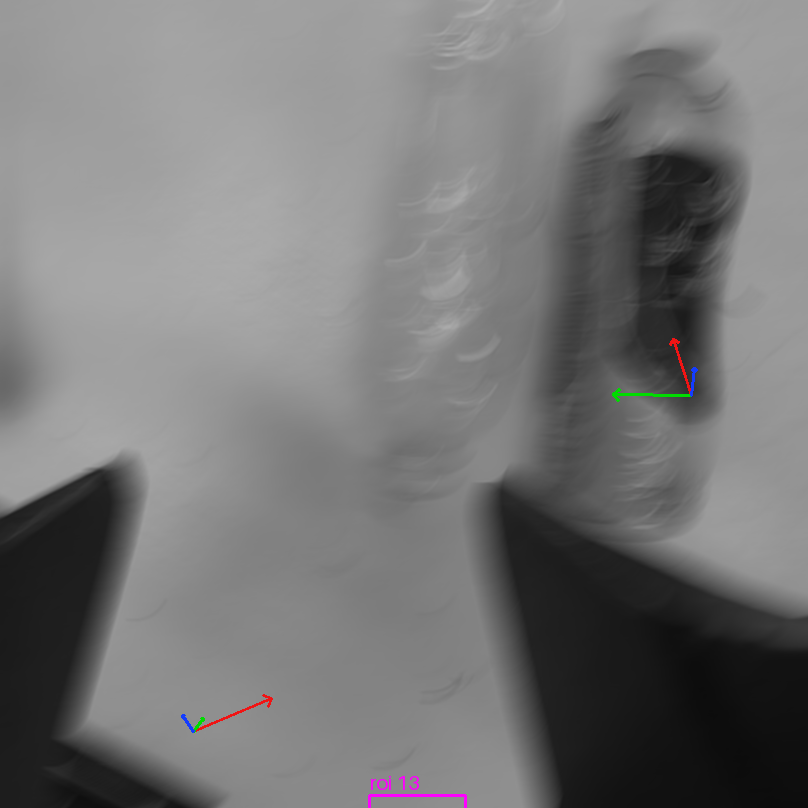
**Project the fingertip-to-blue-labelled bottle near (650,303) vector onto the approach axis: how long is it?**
11.8 centimeters

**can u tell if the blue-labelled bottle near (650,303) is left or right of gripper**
right

